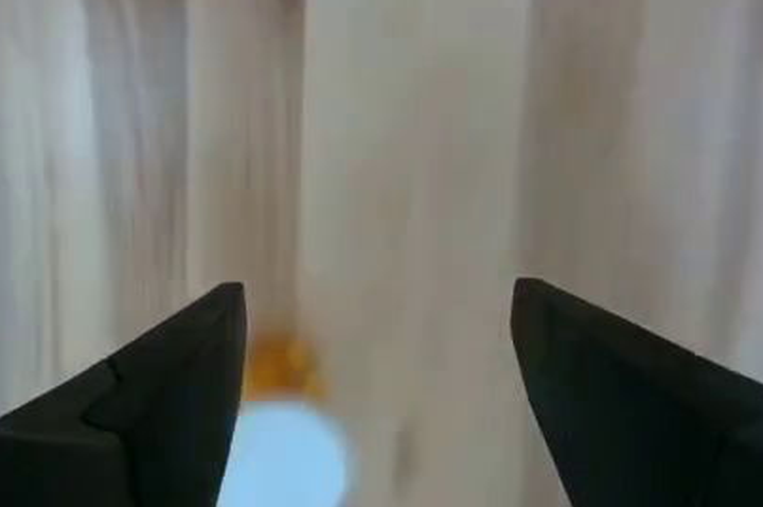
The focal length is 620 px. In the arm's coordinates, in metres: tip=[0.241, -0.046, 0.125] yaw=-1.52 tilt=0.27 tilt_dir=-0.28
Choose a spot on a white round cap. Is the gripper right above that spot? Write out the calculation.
White round cap: pixel (277, 460)
Going straight down, the gripper lands at: (320, 220)
Offset right in the image ~ -0.017 m
Offset up in the image ~ -0.064 m
Image right, in the arm's axes = (cos(yaw), sin(yaw)) = (cos(-1.52), sin(-1.52)) = (0.051, -0.999)
Image up, in the arm's axes = (-sin(yaw), cos(yaw)) = (0.999, 0.051)
Move = offset right * image right + offset up * image up = -0.017 * (0.051, -0.999) + (-0.064) * (0.999, 0.051) = (-0.065, 0.014) m
Target = tip + move = (0.241, -0.046) + (-0.065, 0.014) = (0.176, -0.032) m
Length of the move = sqrt((-0.065)**2 + 0.014**2) = 0.066 m
Lined up (within 0.02 m)? 0.066 >= 0.02, so no
